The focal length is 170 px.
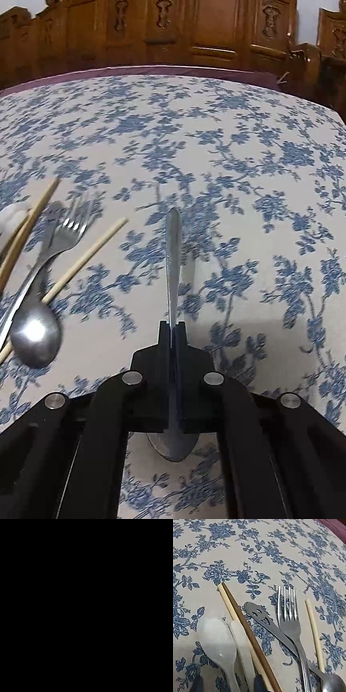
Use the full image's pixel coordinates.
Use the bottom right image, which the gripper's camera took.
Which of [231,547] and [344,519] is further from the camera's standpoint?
[344,519]

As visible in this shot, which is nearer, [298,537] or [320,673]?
[320,673]

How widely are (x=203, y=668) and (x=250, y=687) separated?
0.144 feet

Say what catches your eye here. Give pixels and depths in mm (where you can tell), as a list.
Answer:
- clear plastic spoon (227, 667)
- plastic fork (243, 643): 147 mm
- metal fork (293, 626): 186 mm
- lone pale chopstick (313, 626): 195 mm

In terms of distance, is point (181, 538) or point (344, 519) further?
point (344, 519)

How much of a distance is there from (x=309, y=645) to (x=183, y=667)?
0.13 m

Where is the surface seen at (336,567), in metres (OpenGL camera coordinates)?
(0.160, 0.084, -0.319)

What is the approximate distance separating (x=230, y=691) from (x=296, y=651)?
0.258ft

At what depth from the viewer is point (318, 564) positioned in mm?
297

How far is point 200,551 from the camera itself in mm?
228

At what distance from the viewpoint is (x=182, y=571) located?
194mm

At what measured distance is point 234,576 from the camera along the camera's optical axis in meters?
0.21

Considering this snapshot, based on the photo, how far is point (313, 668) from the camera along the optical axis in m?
0.16

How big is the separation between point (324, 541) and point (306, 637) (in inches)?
11.92

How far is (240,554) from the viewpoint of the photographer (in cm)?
24.6

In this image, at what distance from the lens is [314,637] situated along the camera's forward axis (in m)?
0.19

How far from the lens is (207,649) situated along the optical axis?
13.3 cm

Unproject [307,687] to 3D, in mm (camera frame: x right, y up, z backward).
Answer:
(50, -77, -146)
